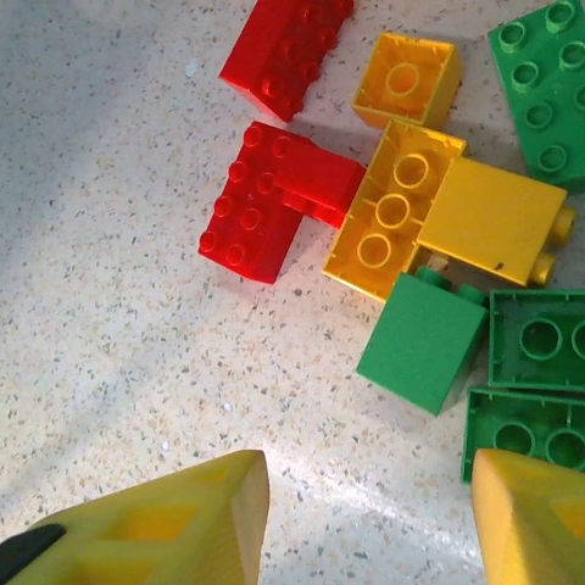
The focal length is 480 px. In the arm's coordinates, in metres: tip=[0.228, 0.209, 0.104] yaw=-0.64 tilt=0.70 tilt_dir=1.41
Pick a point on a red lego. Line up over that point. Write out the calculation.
Red lego: at (285, 39)
Spot straight below the gripper: (458, 423)
Offset right in the image ≈ -0.059 m
Offset up in the image ≈ 0.155 m
Image right, in the arm's axes = (cos(yaw), sin(yaw)) = (cos(-0.64), sin(-0.64)) = (0.802, -0.597)
Image up, in the arm's axes = (-sin(yaw), cos(yaw)) = (0.597, 0.802)
Move = offset right × image right + offset up × image up = -0.059 × (0.802, -0.597) + 0.155 × (0.597, 0.802) = (0.045, 0.160) m
New position = tip + move = (0.228, 0.209) + (0.045, 0.160) = (0.273, 0.369) m
Length of the move = √(0.045² + 0.160²) = 0.166 m
Already lined up (within 0.02 m)? 0.166 ≥ 0.02, so no
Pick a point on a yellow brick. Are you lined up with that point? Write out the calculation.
Yellow brick: at (411, 82)
Spot straight below the gripper: (458, 423)
Offset right in the image ≈ -0.009 m
Offset up in the image ≈ 0.129 m
Image right, in the arm's axes = (cos(yaw), sin(yaw)) = (cos(-0.64), sin(-0.64)) = (0.802, -0.597)
Image up, in the arm's axes = (-sin(yaw), cos(yaw)) = (0.597, 0.802)
Move = offset right × image right + offset up × image up = -0.009 × (0.802, -0.597) + 0.129 × (0.597, 0.802) = (0.070, 0.109) m
New position = tip + move = (0.228, 0.209) + (0.070, 0.109) = (0.298, 0.318) m
Length of the move = √(0.070² + 0.109²) = 0.130 m
Lined up (within 0.02 m)? 0.130 ≥ 0.02, so no
